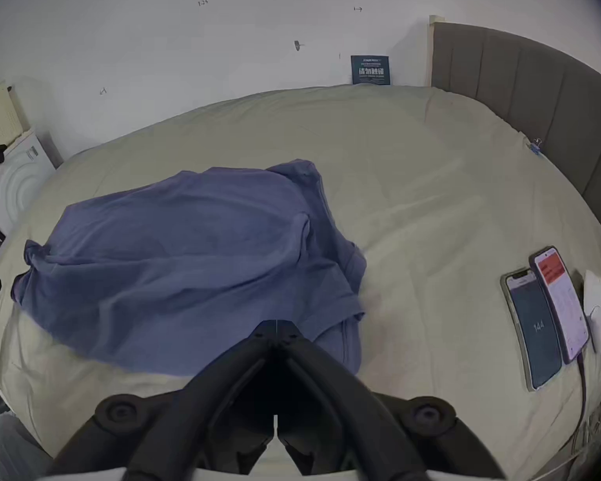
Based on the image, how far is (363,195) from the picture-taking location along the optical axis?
0.29m

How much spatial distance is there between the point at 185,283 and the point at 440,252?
27.7 centimetres

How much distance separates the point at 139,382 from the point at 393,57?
1213mm

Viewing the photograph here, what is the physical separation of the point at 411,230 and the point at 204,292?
0.782 ft

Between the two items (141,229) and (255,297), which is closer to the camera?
(255,297)

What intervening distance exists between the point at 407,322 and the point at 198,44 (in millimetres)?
1077

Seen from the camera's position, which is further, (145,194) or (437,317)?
(145,194)

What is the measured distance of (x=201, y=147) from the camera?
44.5cm

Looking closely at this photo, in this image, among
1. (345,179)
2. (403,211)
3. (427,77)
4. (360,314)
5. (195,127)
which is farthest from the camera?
(427,77)

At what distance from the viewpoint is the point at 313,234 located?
238mm

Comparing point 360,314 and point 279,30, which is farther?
point 279,30

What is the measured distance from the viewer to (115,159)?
1.707ft

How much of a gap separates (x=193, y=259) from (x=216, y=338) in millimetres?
93

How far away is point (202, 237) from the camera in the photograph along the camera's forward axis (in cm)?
25.7

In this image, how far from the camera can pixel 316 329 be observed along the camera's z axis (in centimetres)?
17.0

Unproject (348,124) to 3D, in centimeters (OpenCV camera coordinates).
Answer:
(10.8, -24.5, 43.1)

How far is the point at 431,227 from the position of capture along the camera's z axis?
24.5 cm

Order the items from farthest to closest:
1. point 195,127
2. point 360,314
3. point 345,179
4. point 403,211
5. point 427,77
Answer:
point 427,77, point 195,127, point 345,179, point 403,211, point 360,314

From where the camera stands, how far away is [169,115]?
0.80 m

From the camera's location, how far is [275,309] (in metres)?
0.19

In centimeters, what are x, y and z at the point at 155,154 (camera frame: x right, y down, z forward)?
(-38.1, -22.5, 47.3)

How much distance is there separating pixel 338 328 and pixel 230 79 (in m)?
0.98

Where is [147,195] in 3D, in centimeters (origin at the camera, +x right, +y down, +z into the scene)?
(-25.8, -7.3, 31.4)
